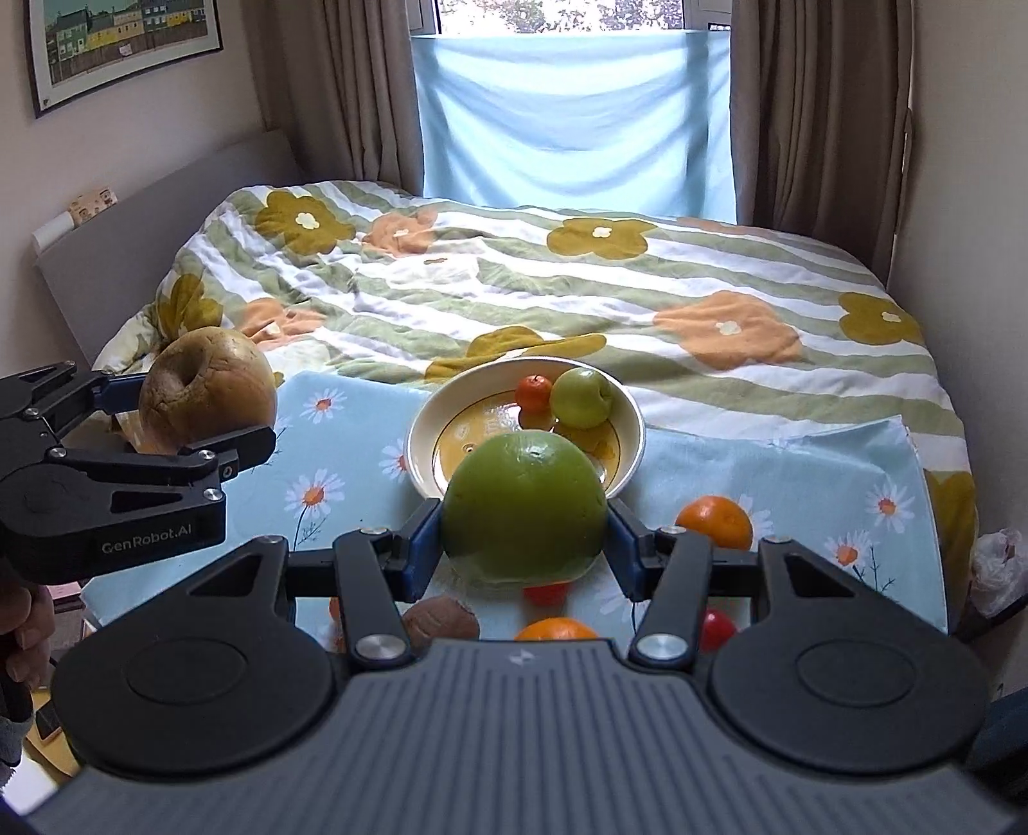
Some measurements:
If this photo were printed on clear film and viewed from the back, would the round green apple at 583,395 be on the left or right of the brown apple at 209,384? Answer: left
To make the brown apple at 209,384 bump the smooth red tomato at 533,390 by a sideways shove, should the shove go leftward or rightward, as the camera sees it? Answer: rightward
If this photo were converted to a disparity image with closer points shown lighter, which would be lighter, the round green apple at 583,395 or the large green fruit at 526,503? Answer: the large green fruit
